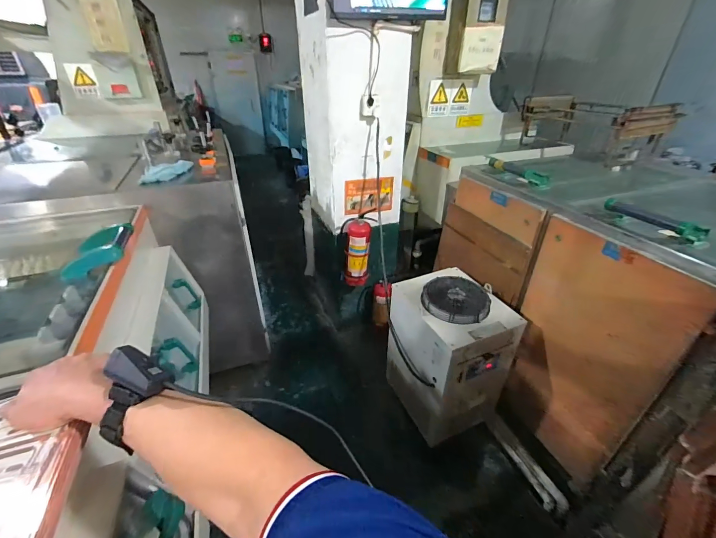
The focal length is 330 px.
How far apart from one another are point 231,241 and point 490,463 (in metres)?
1.702

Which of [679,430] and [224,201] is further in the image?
[224,201]

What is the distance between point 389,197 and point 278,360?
1347 millimetres

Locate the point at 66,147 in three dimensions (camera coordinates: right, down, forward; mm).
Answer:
(-1896, -786, 2113)

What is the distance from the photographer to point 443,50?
1.839m

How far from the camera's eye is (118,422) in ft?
1.121

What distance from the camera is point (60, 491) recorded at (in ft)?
1.106

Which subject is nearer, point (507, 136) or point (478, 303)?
point (478, 303)

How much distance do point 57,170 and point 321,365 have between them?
2175mm

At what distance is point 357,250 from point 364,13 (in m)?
1.090

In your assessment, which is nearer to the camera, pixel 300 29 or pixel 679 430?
pixel 679 430

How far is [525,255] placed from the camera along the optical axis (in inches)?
54.30

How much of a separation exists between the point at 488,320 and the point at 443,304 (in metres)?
0.190

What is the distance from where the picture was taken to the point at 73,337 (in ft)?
2.218

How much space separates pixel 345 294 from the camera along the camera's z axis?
7.603ft

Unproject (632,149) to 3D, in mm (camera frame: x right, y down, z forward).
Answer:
(1540, -669, 1821)

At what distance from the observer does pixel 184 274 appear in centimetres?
138.7

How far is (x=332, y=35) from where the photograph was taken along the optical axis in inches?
55.99

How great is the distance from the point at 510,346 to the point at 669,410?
0.898 meters

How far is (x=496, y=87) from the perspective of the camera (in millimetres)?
2256

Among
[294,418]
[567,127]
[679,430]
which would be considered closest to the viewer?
[679,430]

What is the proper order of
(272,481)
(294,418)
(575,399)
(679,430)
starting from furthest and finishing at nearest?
(294,418)
(575,399)
(679,430)
(272,481)

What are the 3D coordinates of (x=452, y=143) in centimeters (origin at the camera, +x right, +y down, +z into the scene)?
(63.0, -83.9, 217.6)
